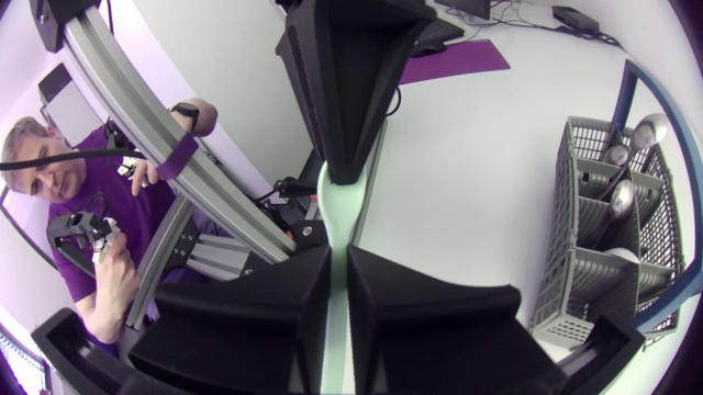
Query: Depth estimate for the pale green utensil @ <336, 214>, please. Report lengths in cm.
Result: 10.8
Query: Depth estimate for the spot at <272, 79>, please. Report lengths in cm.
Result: 156.2
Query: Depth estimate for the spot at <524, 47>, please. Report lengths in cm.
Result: 51.1
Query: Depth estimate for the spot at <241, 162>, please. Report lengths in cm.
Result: 146.1
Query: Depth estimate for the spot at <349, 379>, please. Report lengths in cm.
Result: 22.4
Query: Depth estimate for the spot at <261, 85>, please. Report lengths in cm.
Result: 147.8
